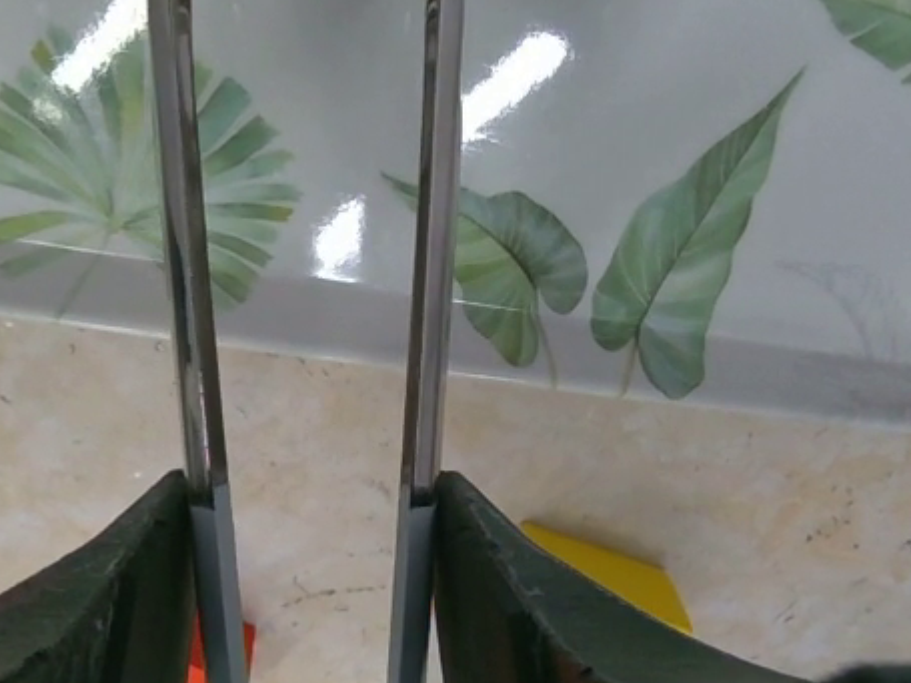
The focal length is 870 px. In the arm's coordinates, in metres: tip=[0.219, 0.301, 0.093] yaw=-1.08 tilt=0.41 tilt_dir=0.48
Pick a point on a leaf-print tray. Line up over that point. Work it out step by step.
Leaf-print tray: pixel (825, 81)
Spot straight below the gripper: (320, 343)
Offset right in the image: about 0.108 m
Offset up in the image: about 0.058 m
Image right, in the arm's axes = (cos(yaw), sin(yaw)) = (cos(-1.08), sin(-1.08)) = (0.471, -0.882)
Image up, in the arm's axes = (-sin(yaw), cos(yaw)) = (0.882, 0.471)
Move = offset right * image right + offset up * image up = 0.108 * (0.471, -0.882) + 0.058 * (0.882, 0.471) = (0.102, -0.068) m
Target = tip + move = (0.219, 0.301) + (0.102, -0.068) = (0.321, 0.233) m
Length of the move = sqrt(0.102^2 + (-0.068)^2) = 0.123 m
Already lined up (within 0.02 m)? 0.123 >= 0.02, so no
